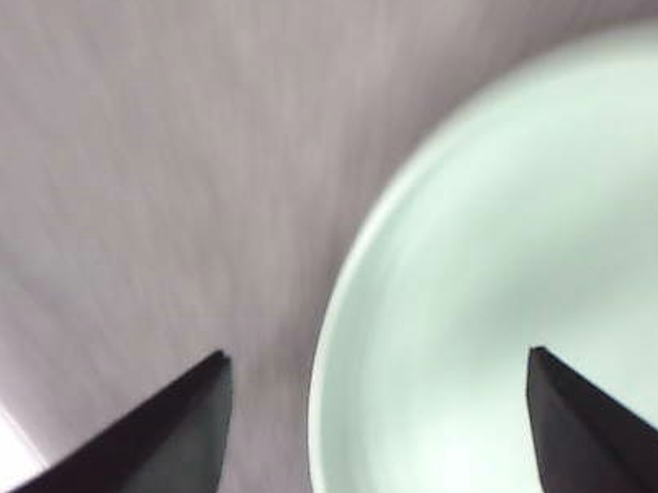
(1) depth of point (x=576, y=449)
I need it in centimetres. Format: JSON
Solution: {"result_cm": 10.1}
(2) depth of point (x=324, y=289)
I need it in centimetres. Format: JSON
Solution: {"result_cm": 22.9}
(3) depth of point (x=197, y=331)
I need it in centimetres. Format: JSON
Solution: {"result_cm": 22.7}
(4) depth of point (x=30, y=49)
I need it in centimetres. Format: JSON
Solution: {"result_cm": 21.2}
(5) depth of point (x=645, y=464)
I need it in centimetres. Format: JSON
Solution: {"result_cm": 8.7}
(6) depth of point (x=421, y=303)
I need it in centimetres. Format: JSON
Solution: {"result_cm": 22.8}
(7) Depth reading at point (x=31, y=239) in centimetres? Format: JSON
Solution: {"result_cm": 22.0}
